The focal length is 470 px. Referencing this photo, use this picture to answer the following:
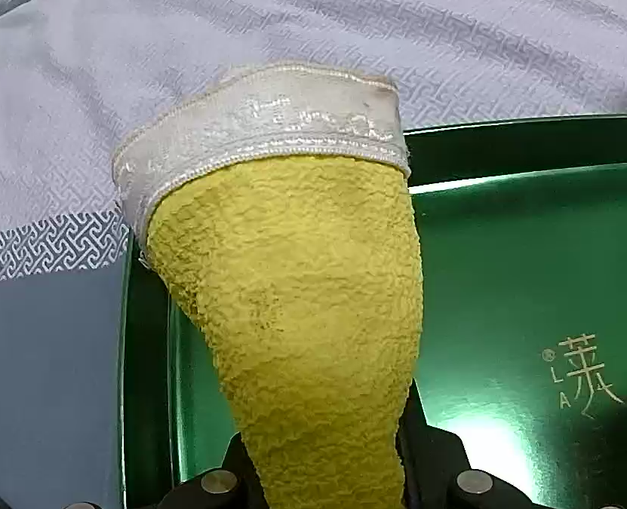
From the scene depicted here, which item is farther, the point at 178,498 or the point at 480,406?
the point at 480,406

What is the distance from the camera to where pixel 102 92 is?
0.246m

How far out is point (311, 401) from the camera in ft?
0.244

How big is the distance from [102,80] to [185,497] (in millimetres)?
258

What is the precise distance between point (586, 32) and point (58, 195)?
315mm

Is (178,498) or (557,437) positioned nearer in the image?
(178,498)

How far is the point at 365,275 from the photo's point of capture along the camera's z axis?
0.279ft

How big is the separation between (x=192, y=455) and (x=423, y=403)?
0.260 feet

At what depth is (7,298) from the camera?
0.181 meters

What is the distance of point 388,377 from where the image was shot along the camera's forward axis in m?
0.080

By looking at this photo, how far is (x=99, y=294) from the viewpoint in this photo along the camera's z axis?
175 mm

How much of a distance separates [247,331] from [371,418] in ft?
0.085

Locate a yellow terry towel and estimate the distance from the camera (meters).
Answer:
(309, 311), 0.079 meters

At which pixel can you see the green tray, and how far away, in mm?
[603, 311], 150 mm

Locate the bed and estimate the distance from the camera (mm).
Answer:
(264, 17), 265 mm

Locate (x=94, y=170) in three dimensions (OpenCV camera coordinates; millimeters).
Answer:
(-108, -42, 211)

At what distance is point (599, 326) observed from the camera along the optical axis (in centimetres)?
14.7

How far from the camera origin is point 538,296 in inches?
6.13

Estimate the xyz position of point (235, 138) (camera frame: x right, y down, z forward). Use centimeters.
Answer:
(-1.6, -2.4, 9.4)

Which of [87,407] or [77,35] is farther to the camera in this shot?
[77,35]
